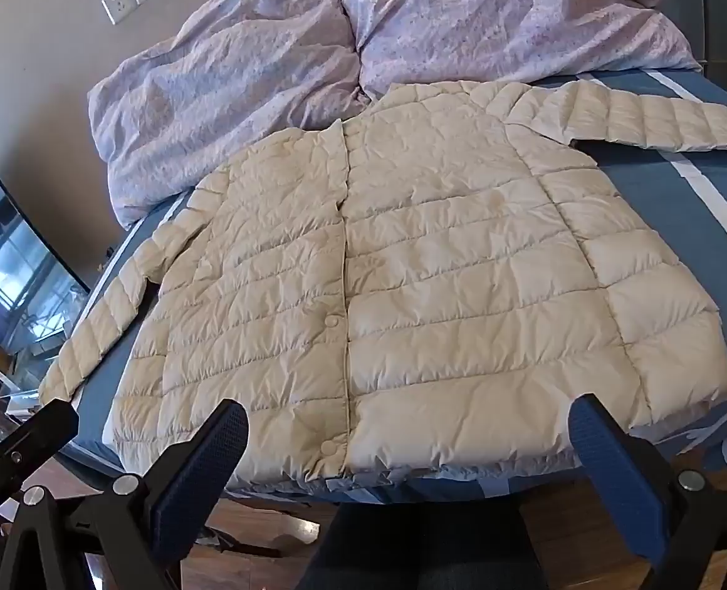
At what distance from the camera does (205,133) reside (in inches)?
25.71

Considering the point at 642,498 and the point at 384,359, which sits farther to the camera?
the point at 384,359

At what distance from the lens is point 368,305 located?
0.970 feet

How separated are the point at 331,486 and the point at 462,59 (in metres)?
0.593

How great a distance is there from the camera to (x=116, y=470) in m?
0.404

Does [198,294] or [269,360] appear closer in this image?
[269,360]

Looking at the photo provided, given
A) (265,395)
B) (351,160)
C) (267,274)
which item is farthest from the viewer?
(351,160)

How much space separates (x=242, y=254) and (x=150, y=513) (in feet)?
1.199

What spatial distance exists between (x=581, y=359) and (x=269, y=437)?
205 mm

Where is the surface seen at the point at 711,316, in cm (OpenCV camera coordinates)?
(21.4, 1.5, 16.6)

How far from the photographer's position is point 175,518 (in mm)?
66

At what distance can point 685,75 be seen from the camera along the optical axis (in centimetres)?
38.9

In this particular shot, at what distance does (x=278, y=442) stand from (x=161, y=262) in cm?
35.5

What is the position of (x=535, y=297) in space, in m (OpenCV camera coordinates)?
(0.114, 0.002, 0.239)

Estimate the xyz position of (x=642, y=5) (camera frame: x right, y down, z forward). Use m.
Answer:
(0.447, -0.493, 0.376)

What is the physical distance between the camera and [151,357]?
0.363 metres

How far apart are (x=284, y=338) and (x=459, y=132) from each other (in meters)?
0.322

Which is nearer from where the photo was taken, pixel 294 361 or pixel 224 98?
pixel 294 361

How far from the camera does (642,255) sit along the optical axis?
0.694 feet

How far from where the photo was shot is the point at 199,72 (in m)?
0.585

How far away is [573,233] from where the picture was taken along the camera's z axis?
0.257 metres

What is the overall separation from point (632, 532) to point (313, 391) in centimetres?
21.9

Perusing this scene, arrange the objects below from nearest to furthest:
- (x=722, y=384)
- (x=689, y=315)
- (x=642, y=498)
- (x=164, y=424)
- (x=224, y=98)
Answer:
(x=642, y=498)
(x=722, y=384)
(x=689, y=315)
(x=164, y=424)
(x=224, y=98)
